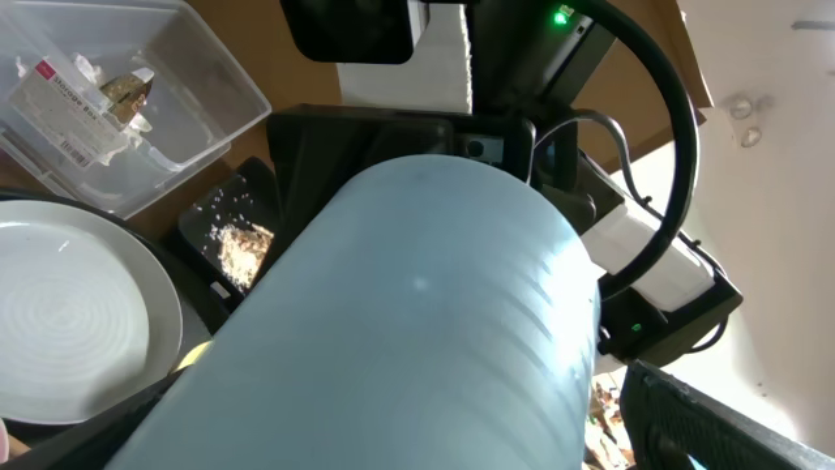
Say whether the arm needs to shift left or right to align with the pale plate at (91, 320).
Left.

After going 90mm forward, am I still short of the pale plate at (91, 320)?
Yes.

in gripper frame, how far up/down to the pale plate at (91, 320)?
Down 148mm.

